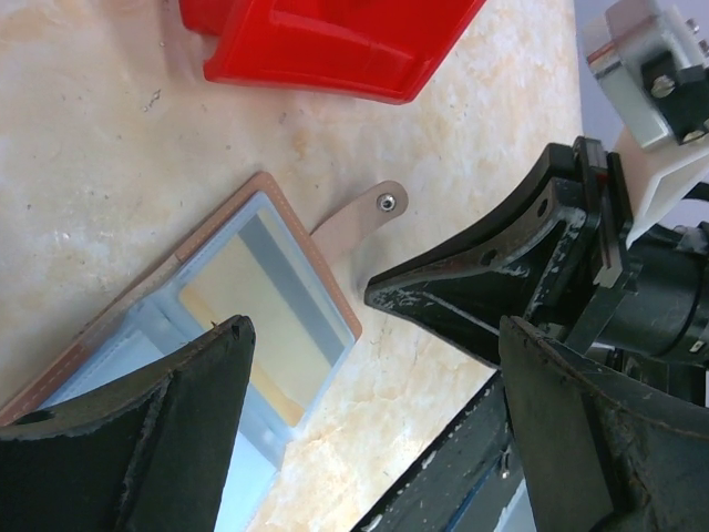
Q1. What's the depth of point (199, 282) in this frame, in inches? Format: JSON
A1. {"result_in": 7.1}

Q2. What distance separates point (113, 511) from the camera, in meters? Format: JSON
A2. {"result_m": 0.072}

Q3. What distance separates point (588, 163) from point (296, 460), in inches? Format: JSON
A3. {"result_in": 7.3}

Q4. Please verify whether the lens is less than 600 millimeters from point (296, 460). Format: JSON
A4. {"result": true}

